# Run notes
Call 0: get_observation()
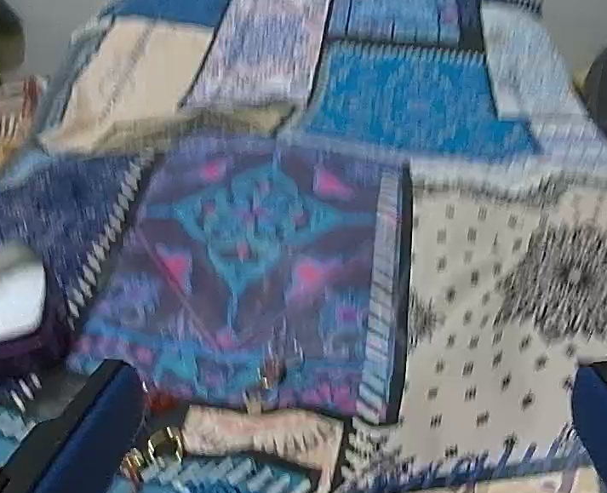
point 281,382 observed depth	287 millimeters
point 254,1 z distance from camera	776 millimeters
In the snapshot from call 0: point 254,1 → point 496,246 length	631 millimeters
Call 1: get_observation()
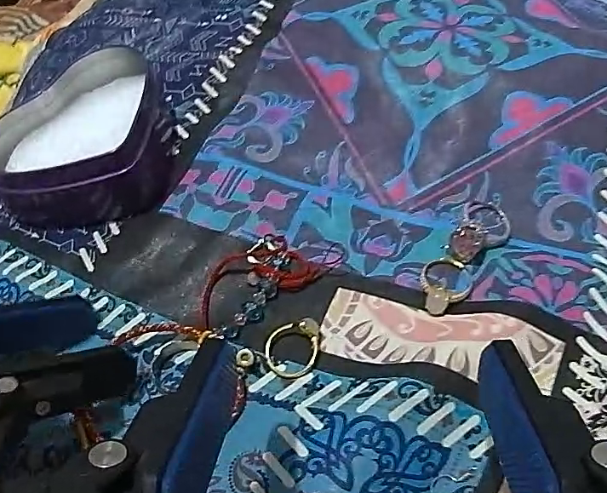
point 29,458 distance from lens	158 millimeters
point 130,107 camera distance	235 millimeters
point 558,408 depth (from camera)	85 millimeters
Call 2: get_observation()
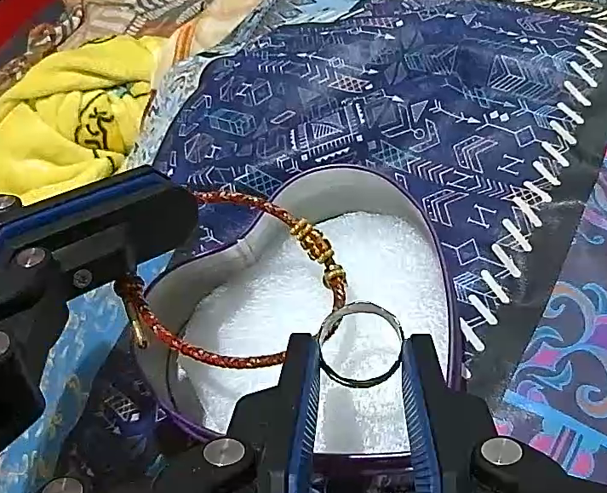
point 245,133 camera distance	240 millimeters
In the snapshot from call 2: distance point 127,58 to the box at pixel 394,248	378 millimeters
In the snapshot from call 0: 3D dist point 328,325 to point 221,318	65 millimeters
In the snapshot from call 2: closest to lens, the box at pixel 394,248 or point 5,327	Point 5,327
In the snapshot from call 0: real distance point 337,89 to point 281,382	455 millimeters
